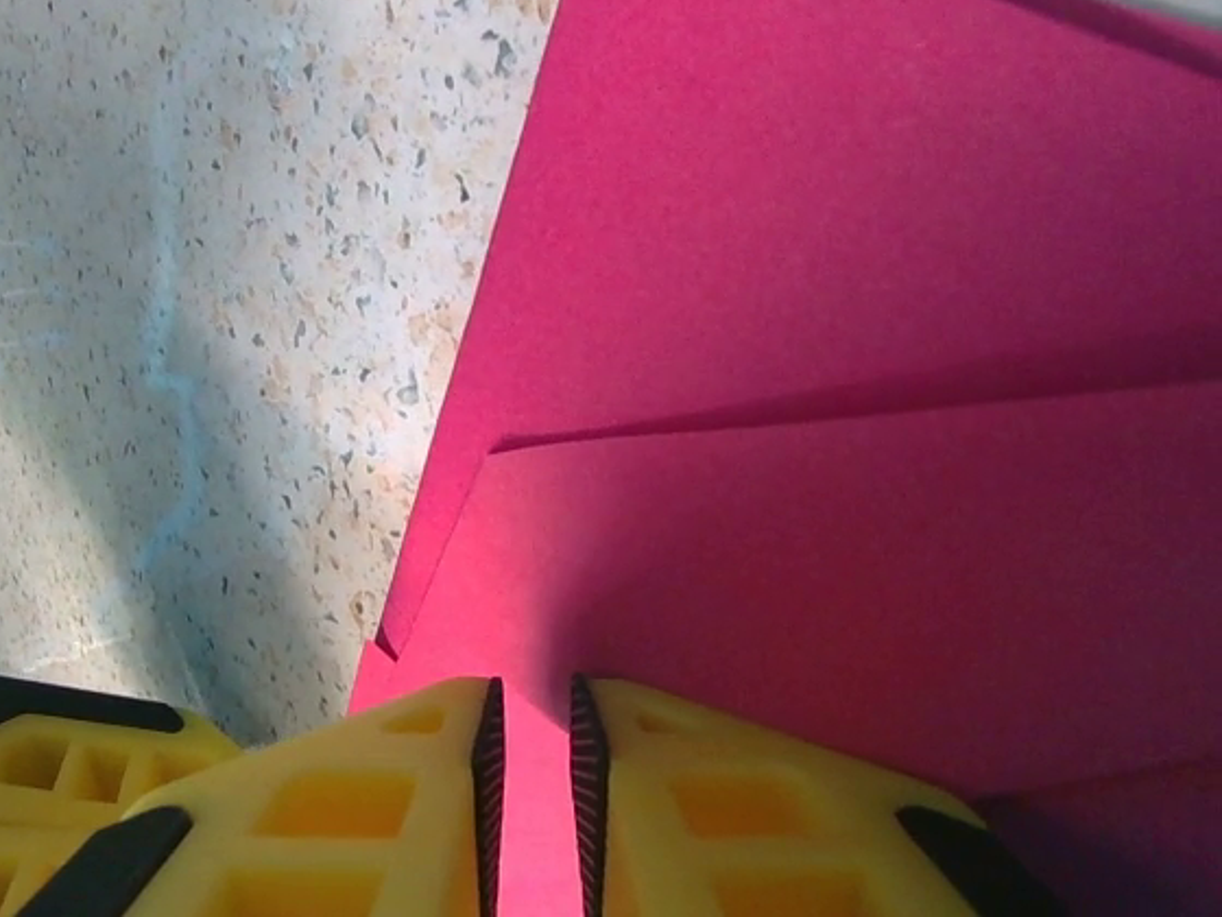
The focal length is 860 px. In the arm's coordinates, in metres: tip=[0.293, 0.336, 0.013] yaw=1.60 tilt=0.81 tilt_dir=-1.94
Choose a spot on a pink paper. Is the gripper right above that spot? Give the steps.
Pink paper: at (825, 180)
Going straight down, the gripper lands at: (560, 707)
Offset right in the picture ≈ 0.028 m
Offset up in the picture ≈ 0.055 m
Picture right, in the arm's axes = (cos(yaw), sin(yaw)) = (cos(1.60), sin(1.60)) = (-0.029, 1.000)
Picture up, in the arm's axes = (-sin(yaw), cos(yaw)) = (-1.000, -0.029)
Move = offset right × picture right + offset up × picture up = 0.028 × (-0.029, 1.000) + 0.055 × (-1.000, -0.029) = (-0.056, 0.026) m
Goal = tip + move = (0.293, 0.336) + (-0.056, 0.026) = (0.237, 0.362) m
Distance to move = √((-0.056)² + 0.026²) = 0.062 m
Lined up (within 0.02 m)? 0.062 ≥ 0.02, so no
